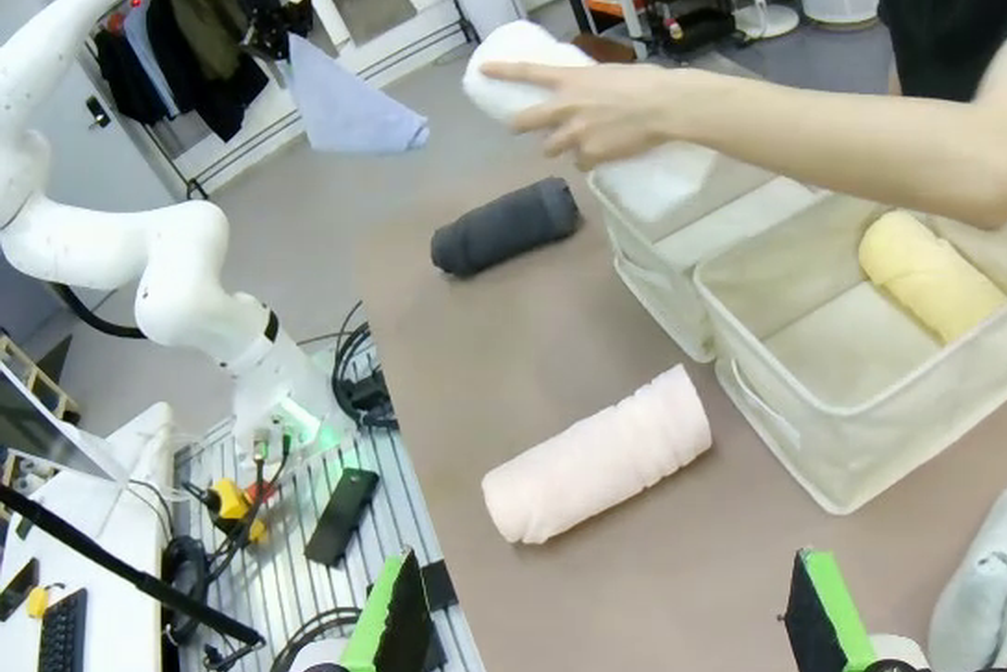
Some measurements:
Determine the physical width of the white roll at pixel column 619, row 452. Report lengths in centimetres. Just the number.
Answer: 8
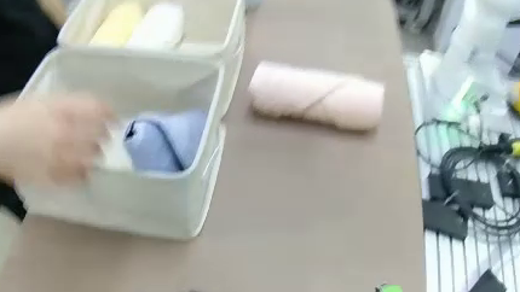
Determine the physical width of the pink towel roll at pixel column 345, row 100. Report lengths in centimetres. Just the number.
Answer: 8
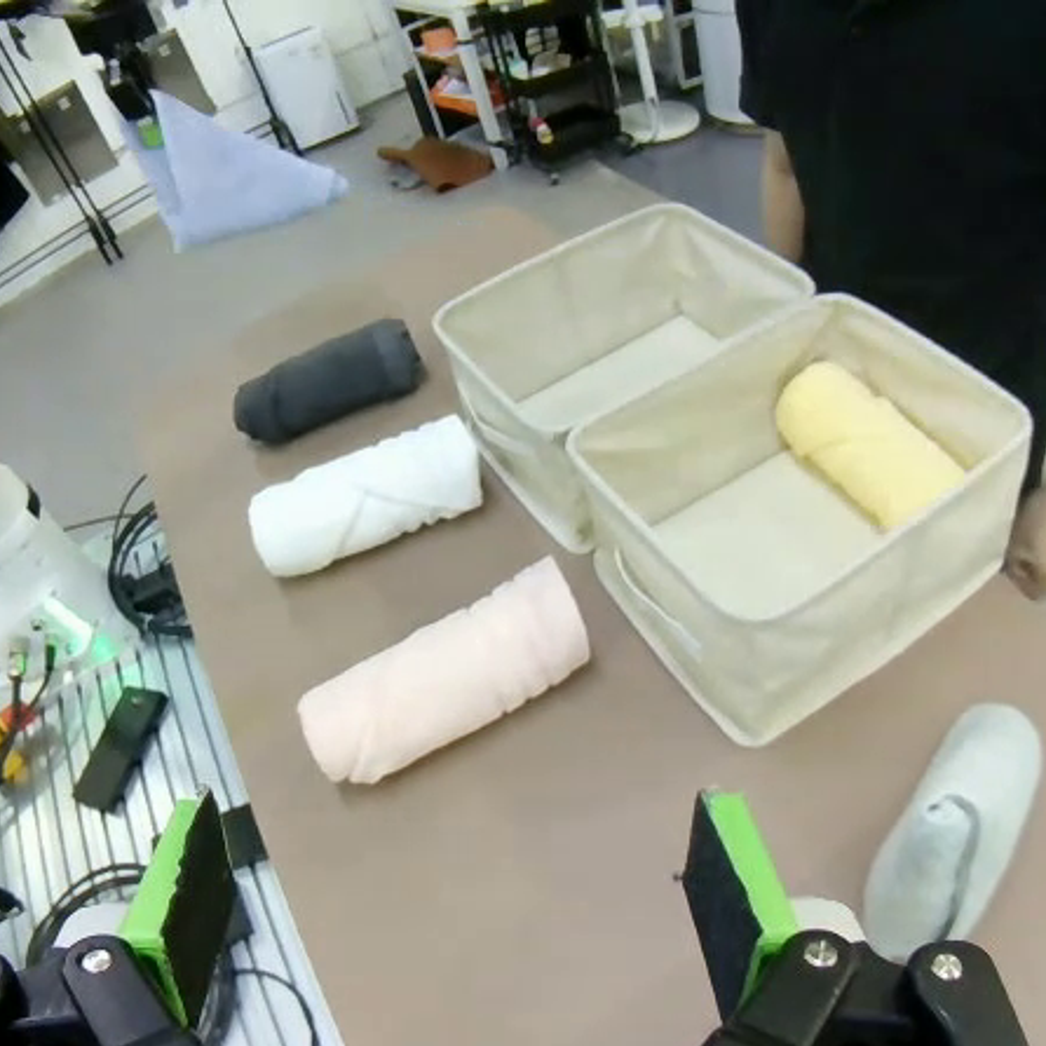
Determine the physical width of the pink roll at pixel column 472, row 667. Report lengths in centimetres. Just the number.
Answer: 8
